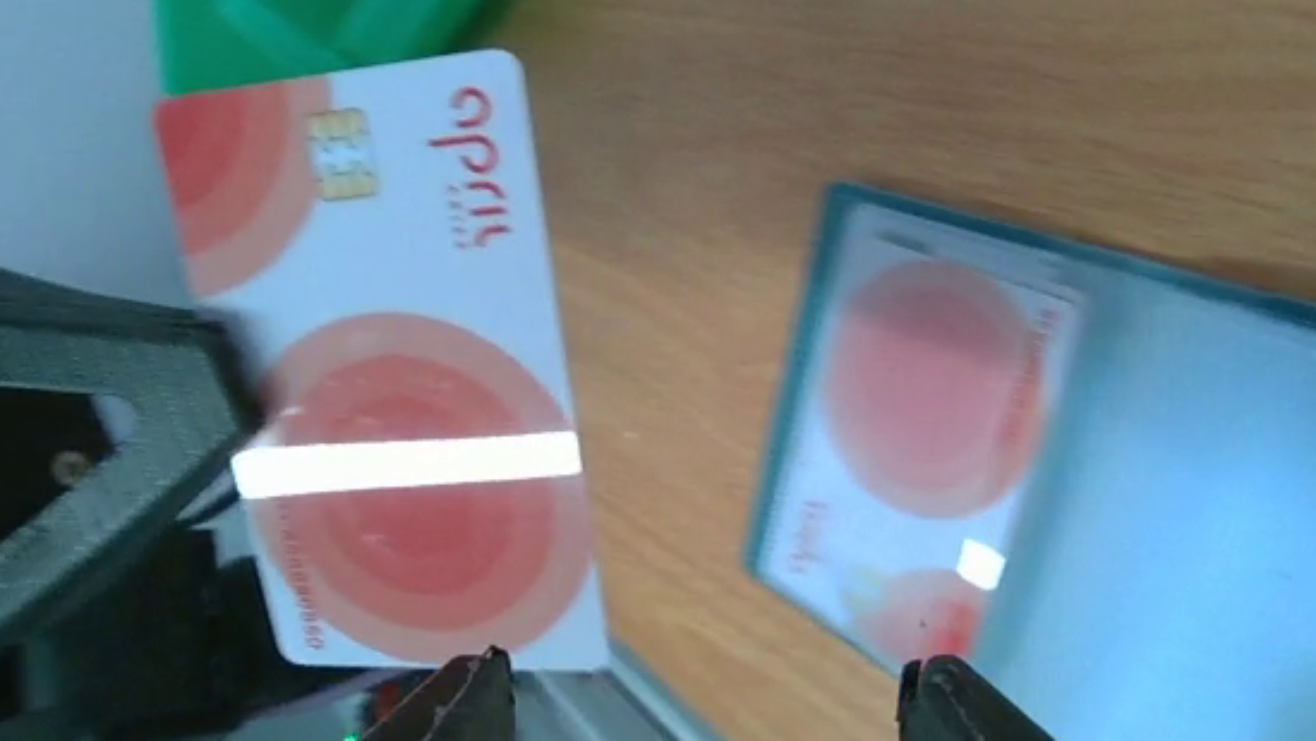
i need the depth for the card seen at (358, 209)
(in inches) 4.8 inches
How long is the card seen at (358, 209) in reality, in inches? 3.3 inches
